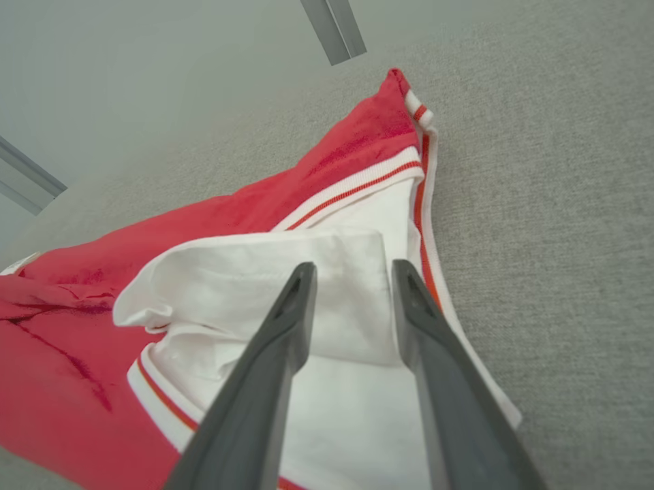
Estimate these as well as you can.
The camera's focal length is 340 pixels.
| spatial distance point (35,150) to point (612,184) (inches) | 51.7 |
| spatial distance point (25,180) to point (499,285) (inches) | 54.3 |
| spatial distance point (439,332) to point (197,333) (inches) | 4.5 |
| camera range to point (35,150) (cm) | 98.3 |
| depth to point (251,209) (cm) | 20.9 |
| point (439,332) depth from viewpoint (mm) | 78 |
